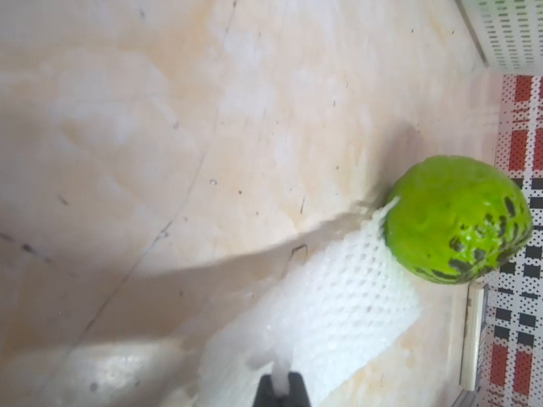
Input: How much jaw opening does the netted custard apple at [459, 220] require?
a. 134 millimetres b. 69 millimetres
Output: b. 69 millimetres
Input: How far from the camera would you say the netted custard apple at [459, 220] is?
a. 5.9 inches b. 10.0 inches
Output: a. 5.9 inches
